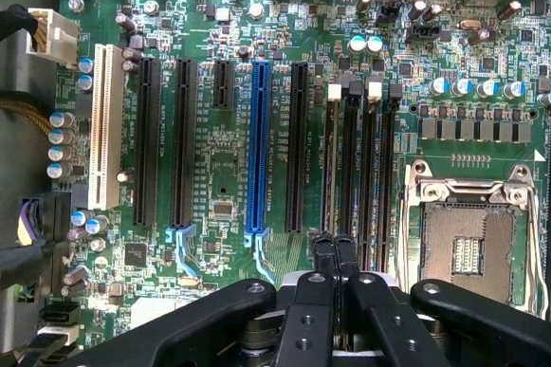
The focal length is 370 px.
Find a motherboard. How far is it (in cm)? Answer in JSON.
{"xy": [251, 120], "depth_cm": 19.8}
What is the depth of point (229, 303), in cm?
9.4
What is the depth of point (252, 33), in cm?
20.5
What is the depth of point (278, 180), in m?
0.20
